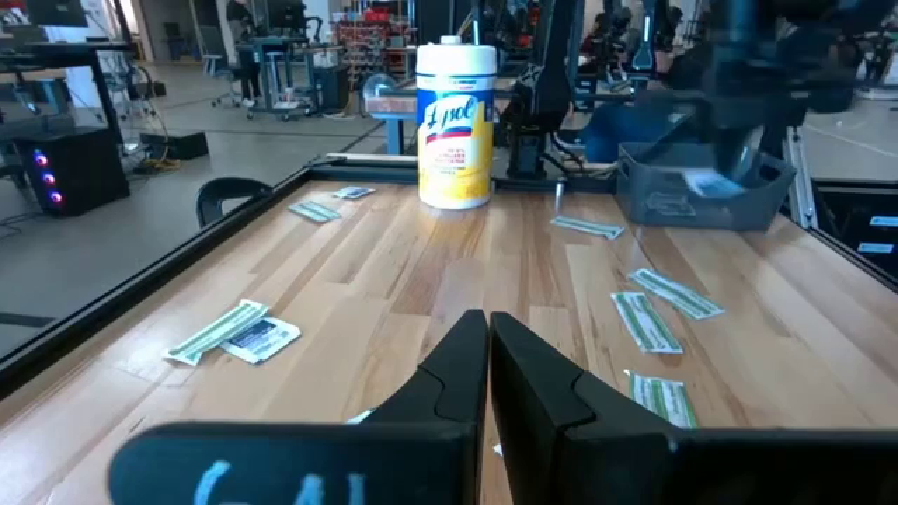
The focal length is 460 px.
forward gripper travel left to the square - 9.4 in
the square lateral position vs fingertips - left 7.5 in
